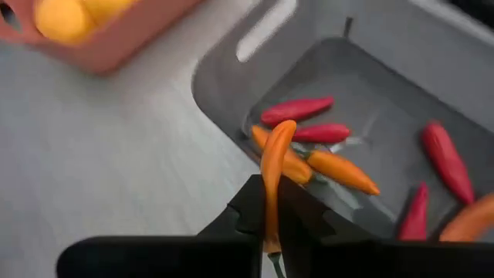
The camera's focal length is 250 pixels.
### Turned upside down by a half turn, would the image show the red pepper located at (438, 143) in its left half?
Yes

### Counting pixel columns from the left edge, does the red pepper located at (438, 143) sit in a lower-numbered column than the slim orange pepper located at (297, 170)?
No

